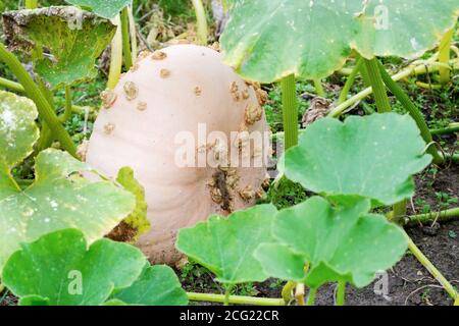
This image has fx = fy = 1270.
Between the green pumpkin leaf near (330, 243) and the pale pink squash near (156, 147), what's the distance? No need to be exact.
0.5 m
If I'm looking through this camera, how far away is the pale pink squash near (156, 147)? No need to be exact.
1.9 m
How much is the width of the pale pink squash near (156, 147)? No need to be exact.
0.3 m
